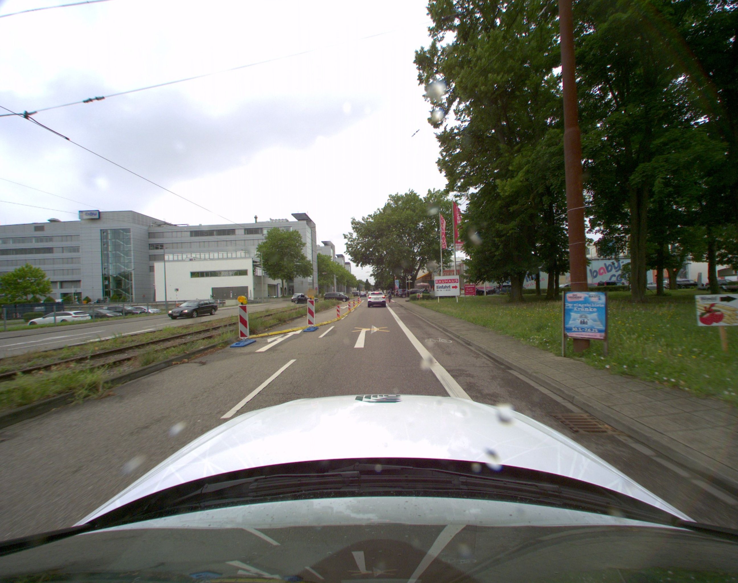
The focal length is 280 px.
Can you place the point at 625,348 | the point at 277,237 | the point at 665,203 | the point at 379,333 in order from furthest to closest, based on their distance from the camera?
the point at 277,237 → the point at 665,203 → the point at 379,333 → the point at 625,348

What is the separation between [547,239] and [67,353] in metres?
30.3

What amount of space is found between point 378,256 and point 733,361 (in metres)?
47.8

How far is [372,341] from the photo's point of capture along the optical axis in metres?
8.36

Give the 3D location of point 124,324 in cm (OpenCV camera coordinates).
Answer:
(-1794, 248, 1987)

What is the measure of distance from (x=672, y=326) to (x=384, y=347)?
294 inches

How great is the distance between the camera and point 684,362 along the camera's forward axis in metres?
4.21

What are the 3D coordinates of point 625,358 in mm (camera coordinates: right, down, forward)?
(4006, 1076, 4401)

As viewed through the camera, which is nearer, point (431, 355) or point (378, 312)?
point (431, 355)

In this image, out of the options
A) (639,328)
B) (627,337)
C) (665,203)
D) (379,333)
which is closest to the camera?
(627,337)

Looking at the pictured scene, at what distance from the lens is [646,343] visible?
17.2 feet

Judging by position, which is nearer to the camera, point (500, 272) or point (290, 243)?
point (500, 272)

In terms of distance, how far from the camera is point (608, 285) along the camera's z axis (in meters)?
39.2

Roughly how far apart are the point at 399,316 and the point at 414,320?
201 cm

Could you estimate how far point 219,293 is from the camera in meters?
65.4

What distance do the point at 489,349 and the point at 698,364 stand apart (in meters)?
3.25

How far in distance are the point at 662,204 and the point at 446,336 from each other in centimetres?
2114

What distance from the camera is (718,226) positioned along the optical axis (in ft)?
57.4

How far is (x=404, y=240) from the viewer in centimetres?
5894

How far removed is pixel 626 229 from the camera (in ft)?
55.8

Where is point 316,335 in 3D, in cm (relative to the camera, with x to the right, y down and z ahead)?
(-227, 175, 1079)

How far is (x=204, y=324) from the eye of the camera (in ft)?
53.6
